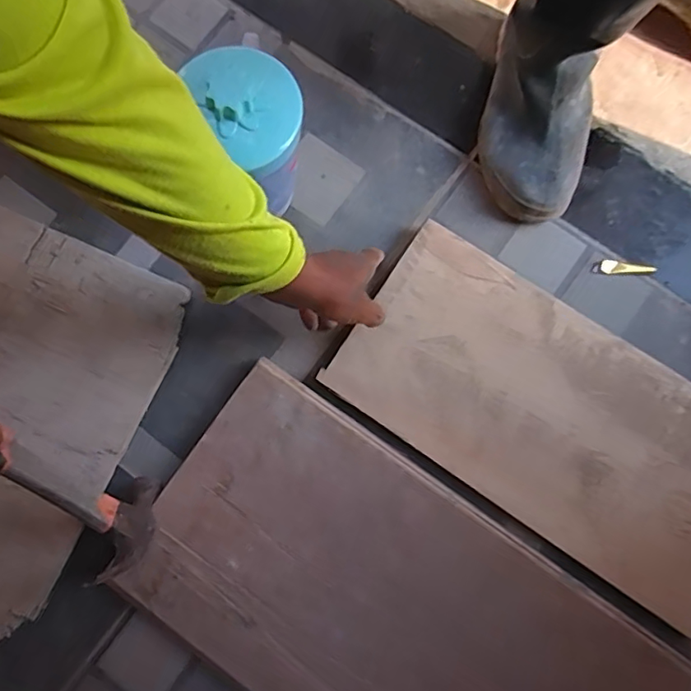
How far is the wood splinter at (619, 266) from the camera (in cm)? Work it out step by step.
Edges: (590, 268), (657, 268)
Actual span ~ 7.2 cm
Span in pixels = 657 - 590 = 67 px
Focal length ~ 540 px
Distance = focal length * actual span / span in pixels = 540 * 7.2 / 67 = 58.0 cm
